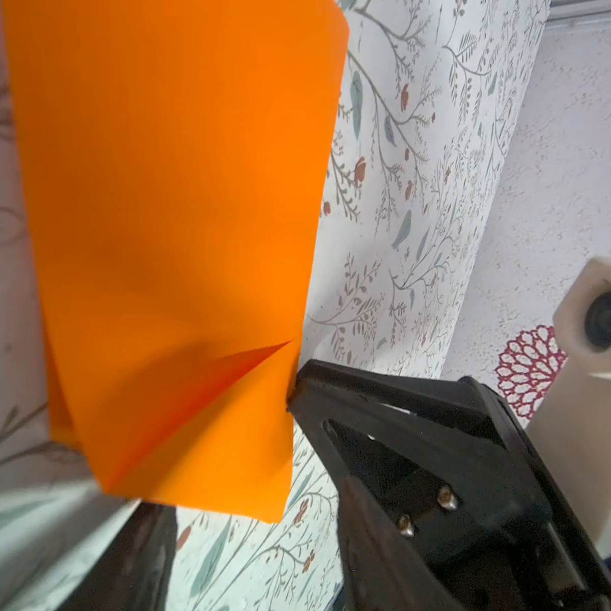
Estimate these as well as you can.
How far do the arm's fingertips sit from the orange paper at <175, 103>?
=> 9.5 cm.
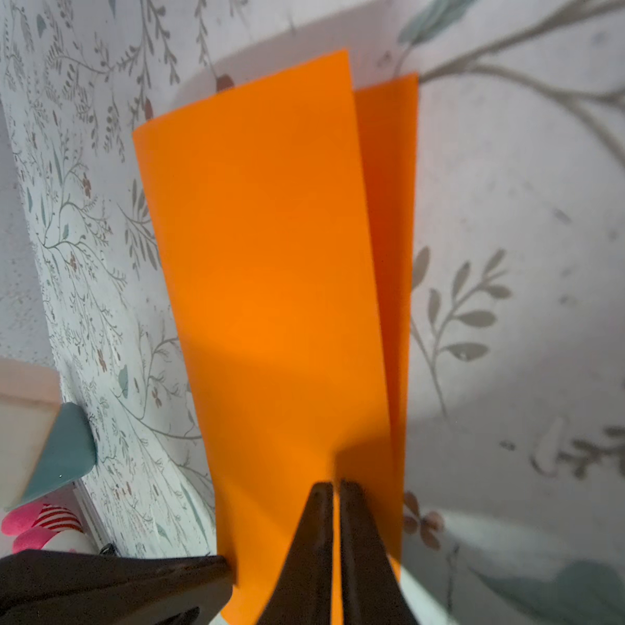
How far do the arm's fingertips sit from the orange paper at <256, 191>?
=> 8.1 cm.
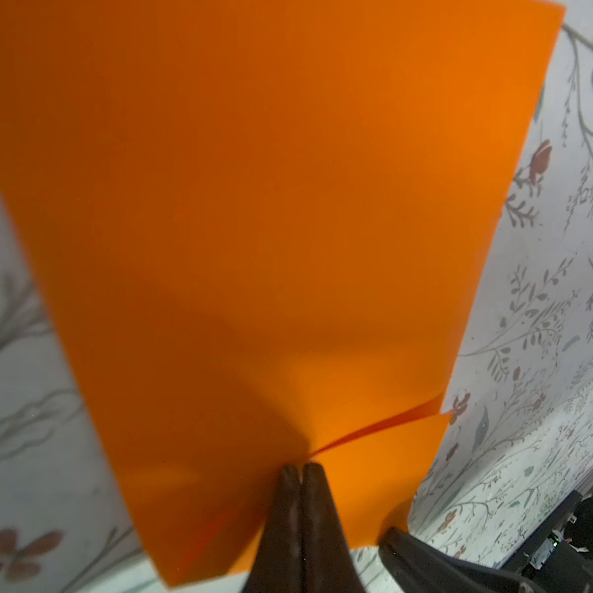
How far do the arm's fingertips sit from the orange paper sheet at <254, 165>?
=> 8.1 cm.
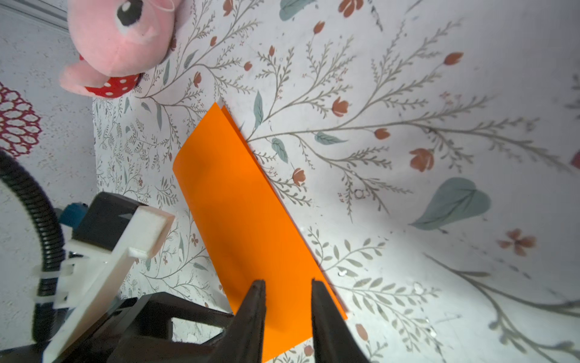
How far do the arm's fingertips sit from the orange paper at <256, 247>?
=> 8.5 cm.
